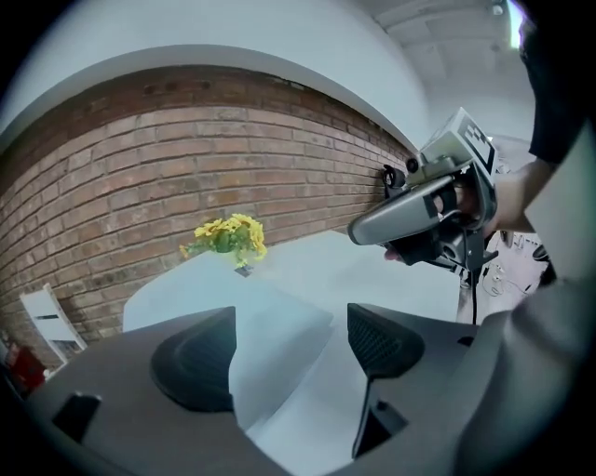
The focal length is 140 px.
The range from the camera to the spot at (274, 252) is 21 in.
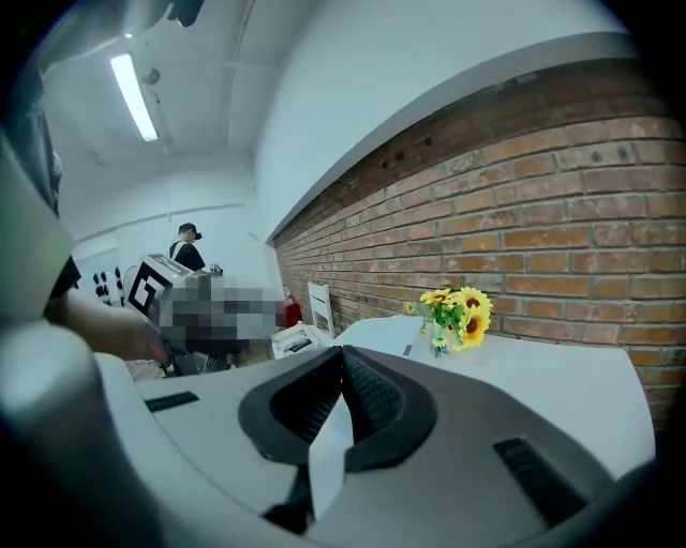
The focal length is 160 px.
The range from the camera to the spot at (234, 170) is 85 in.
